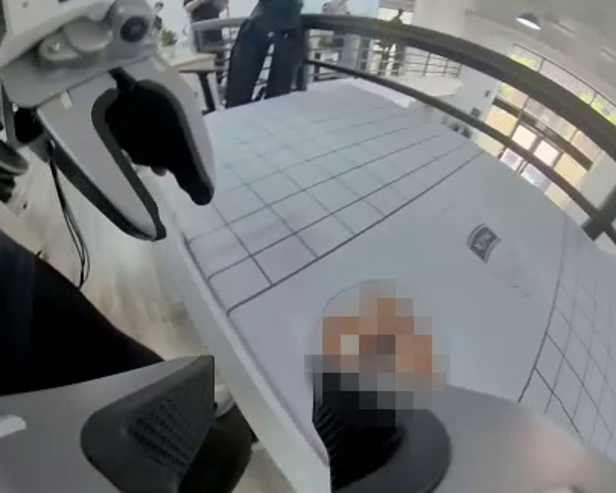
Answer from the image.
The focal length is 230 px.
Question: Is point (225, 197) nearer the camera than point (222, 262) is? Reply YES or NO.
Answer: NO

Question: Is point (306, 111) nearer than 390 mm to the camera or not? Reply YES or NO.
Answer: NO

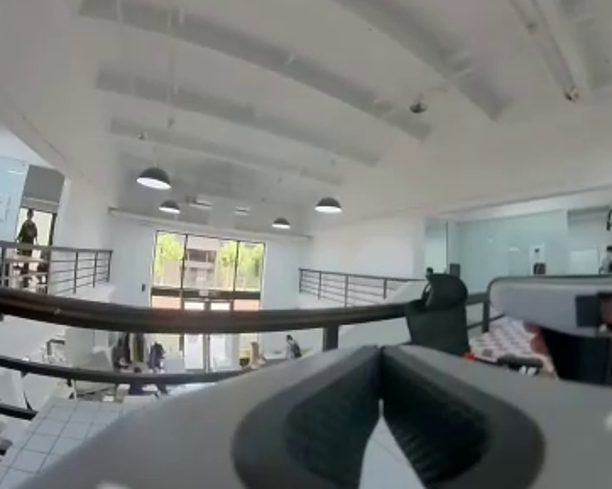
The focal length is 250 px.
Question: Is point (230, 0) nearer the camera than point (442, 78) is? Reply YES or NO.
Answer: YES

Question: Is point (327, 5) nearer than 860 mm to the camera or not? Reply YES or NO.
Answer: NO

